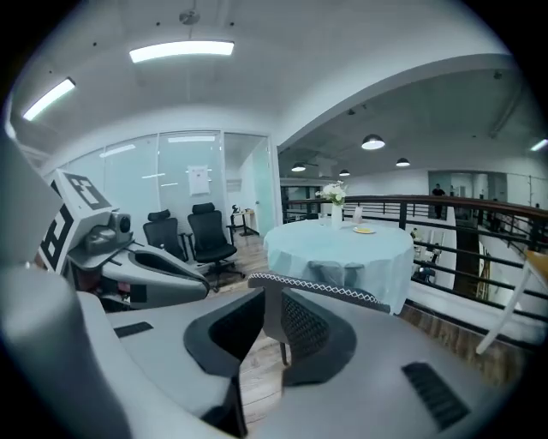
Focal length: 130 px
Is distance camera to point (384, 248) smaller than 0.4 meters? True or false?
false
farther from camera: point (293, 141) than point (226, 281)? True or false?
true
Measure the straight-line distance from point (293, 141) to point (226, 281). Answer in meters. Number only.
2.67
